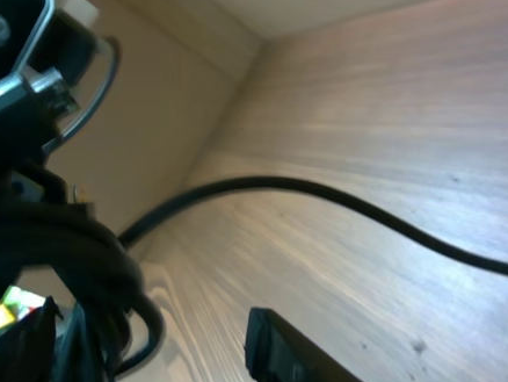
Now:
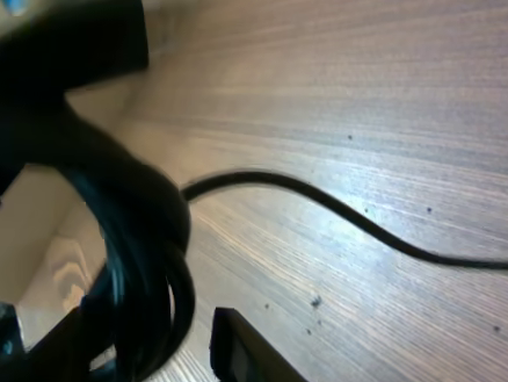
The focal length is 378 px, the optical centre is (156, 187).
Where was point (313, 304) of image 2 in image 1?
[417, 350]
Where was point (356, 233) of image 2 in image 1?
[465, 280]
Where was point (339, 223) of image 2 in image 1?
[442, 267]
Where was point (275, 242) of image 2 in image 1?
[372, 282]
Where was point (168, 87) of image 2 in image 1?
[255, 121]
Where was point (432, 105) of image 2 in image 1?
out of view
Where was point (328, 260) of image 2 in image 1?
[433, 305]
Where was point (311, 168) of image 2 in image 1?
[411, 210]
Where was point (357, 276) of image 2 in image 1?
[467, 325]
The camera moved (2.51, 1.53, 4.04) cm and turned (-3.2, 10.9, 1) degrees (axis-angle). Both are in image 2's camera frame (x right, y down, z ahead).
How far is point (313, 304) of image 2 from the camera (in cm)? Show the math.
Same point in image 1: (417, 350)
Lens distortion: small
With the camera's turn undone = (417, 350) rotated by (3.2, -10.9, -1) degrees = (320, 307)
Parallax in x = 320 - 313 = 7 px, too small to triangulate
Depth by eye: about 32.3 cm
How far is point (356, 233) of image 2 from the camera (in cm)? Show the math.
Same point in image 1: (465, 280)
Lens distortion: too large to triangulate
Depth by eye: about 31.8 cm
